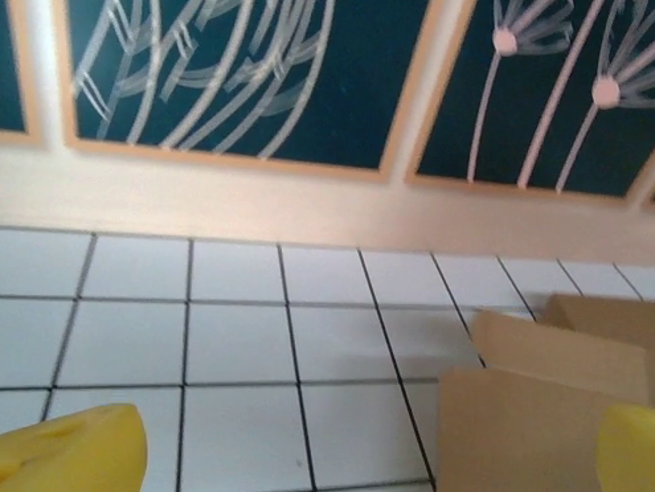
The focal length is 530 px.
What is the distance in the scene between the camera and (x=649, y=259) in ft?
2.493

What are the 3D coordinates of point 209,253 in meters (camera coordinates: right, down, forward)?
(-0.131, 0.008, 0.594)

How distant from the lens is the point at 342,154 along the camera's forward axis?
0.567 metres

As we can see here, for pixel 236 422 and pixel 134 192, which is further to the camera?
pixel 134 192

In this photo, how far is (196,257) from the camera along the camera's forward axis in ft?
1.915

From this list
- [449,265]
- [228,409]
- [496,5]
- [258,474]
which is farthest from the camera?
[449,265]

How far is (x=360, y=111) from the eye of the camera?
53.8cm

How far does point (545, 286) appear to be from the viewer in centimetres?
67.5

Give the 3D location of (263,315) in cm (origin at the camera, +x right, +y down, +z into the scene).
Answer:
(-6.4, 7.0, 53.6)

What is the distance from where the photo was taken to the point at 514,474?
0.360 m

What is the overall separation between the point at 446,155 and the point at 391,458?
0.329 metres

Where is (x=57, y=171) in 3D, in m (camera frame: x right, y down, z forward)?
(-0.266, -0.074, 0.531)

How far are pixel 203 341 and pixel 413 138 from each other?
0.993 feet

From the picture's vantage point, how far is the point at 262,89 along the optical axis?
0.508 meters

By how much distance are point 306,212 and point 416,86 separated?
0.187 meters

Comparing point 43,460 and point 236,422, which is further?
point 236,422

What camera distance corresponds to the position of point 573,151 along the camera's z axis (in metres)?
0.611

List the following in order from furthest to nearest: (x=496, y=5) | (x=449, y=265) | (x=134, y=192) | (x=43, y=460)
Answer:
(x=449, y=265) → (x=134, y=192) → (x=496, y=5) → (x=43, y=460)

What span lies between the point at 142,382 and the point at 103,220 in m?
0.206

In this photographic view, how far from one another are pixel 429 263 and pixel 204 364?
1.031 ft

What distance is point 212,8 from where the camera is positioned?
45.6 cm

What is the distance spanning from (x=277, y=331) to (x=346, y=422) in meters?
0.117

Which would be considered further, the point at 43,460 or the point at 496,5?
the point at 496,5
